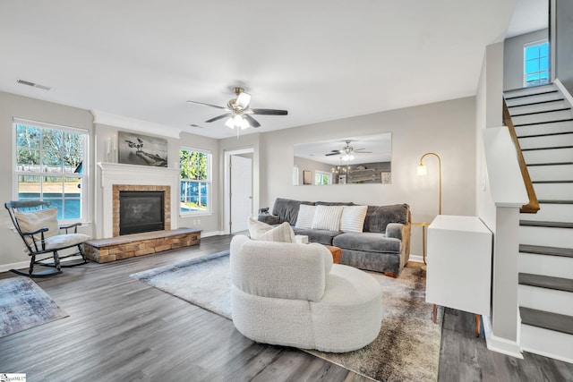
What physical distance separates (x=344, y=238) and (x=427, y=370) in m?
2.16

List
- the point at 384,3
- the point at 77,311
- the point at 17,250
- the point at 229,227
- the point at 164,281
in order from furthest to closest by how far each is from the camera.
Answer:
1. the point at 229,227
2. the point at 17,250
3. the point at 164,281
4. the point at 77,311
5. the point at 384,3

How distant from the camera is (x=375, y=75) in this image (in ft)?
10.0

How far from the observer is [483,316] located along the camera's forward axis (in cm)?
219

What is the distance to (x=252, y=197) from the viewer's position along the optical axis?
21.5 ft

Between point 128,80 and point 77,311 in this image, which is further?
point 128,80

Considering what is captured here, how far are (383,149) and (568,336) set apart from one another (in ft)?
10.7

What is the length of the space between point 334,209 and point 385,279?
4.91 feet

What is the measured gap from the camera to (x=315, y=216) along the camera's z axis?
14.9ft

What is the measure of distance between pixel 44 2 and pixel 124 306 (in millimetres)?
2627

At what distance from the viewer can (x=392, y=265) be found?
3.29 meters

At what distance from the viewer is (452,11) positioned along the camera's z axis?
6.49 ft

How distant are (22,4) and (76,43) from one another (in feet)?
1.61

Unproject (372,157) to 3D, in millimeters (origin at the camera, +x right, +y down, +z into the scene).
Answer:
(1556, -603, 4566)

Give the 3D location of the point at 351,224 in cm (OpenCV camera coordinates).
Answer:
(107, 55, 415)

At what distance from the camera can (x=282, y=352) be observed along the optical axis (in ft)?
5.77

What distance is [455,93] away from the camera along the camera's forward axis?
3613 millimetres

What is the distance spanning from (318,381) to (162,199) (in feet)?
16.4

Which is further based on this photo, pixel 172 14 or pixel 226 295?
pixel 226 295

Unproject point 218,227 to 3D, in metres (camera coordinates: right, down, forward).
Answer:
(-1.79, 0.97, 6.66)

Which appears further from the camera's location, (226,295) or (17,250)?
(17,250)

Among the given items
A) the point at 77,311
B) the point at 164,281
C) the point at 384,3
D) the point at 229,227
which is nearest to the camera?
the point at 384,3

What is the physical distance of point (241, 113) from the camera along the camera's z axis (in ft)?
11.5
